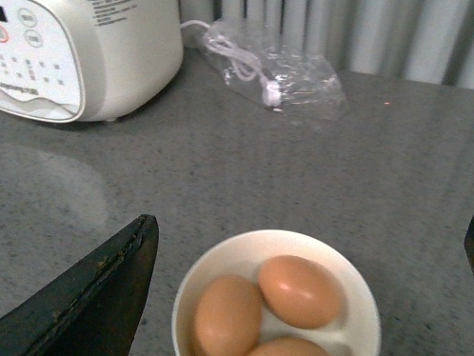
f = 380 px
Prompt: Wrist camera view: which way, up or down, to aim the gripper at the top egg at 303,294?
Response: Down.

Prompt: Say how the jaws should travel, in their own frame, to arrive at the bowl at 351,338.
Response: Right: 4 centimetres / down: 15 centimetres / forward: 7 centimetres.

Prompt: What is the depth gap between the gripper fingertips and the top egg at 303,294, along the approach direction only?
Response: 8 centimetres.

